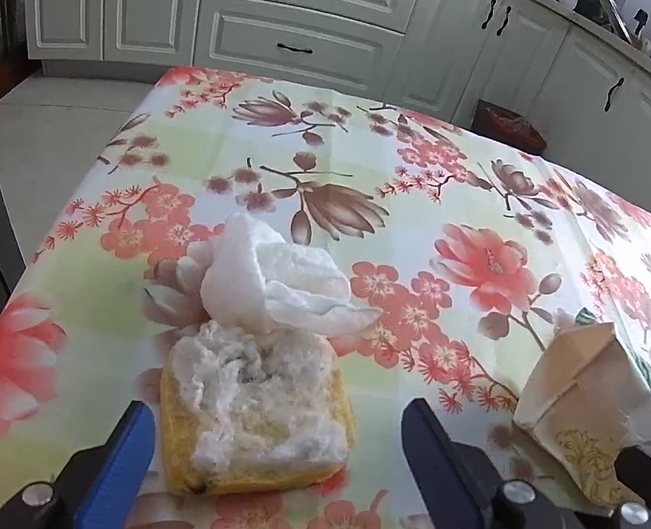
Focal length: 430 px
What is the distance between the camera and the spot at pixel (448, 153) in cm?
~34.9 centimetres.
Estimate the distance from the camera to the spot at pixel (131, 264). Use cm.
~19.2 centimetres.
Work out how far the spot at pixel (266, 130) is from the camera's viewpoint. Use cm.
~30.1 centimetres.
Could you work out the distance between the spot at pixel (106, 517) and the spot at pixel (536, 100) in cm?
~184.7 centimetres.
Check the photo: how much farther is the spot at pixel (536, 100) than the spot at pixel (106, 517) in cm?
~144.1 centimetres.
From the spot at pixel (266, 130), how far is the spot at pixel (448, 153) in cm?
~15.4 centimetres.
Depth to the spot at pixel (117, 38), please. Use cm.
~136.7 centimetres.
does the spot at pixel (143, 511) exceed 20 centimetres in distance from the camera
No.
